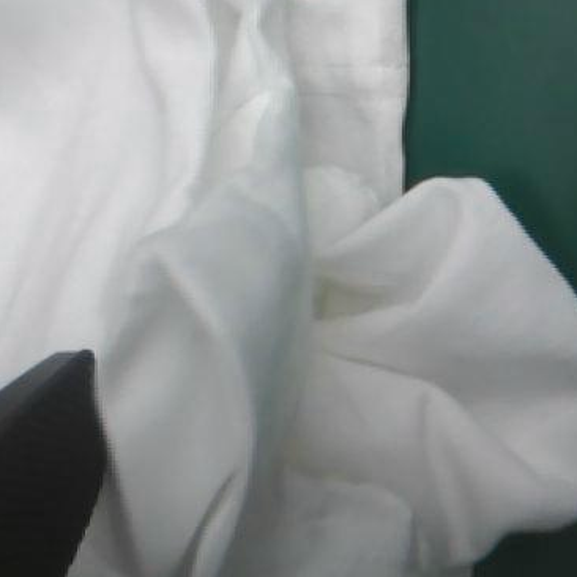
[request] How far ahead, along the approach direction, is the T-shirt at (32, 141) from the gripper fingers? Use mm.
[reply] 65
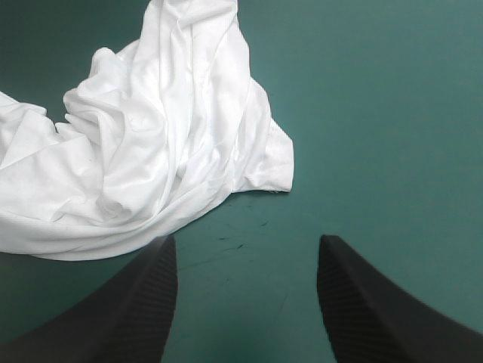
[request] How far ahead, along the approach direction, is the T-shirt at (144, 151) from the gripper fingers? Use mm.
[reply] 233
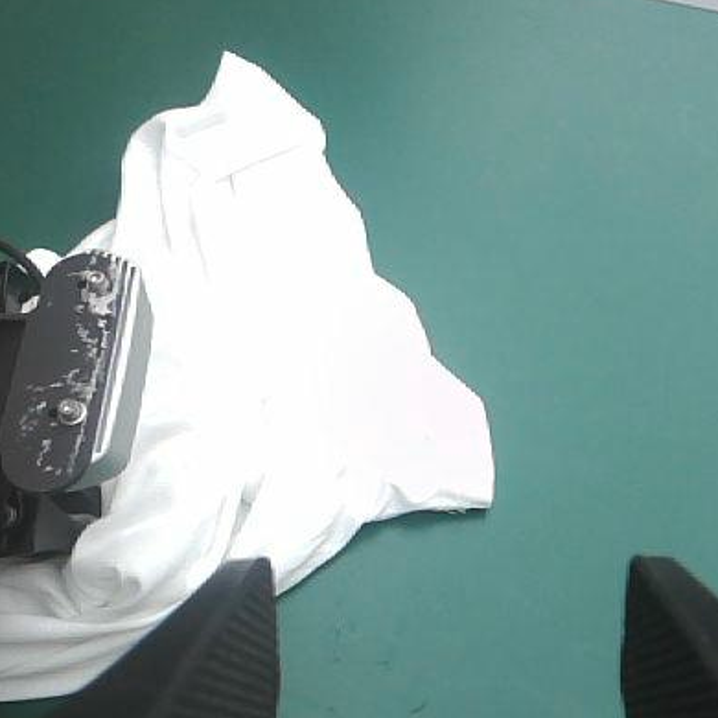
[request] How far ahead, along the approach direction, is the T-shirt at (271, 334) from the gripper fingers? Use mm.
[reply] 337
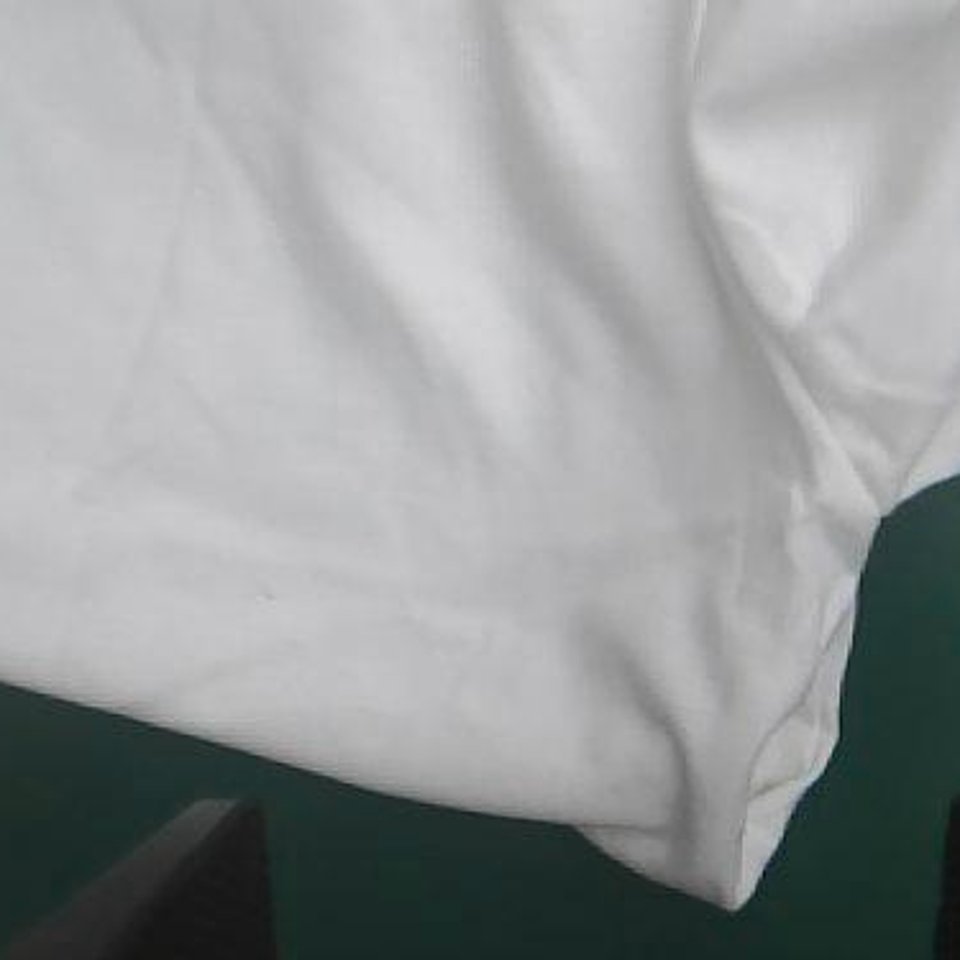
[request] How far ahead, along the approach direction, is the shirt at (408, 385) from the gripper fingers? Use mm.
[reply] 132
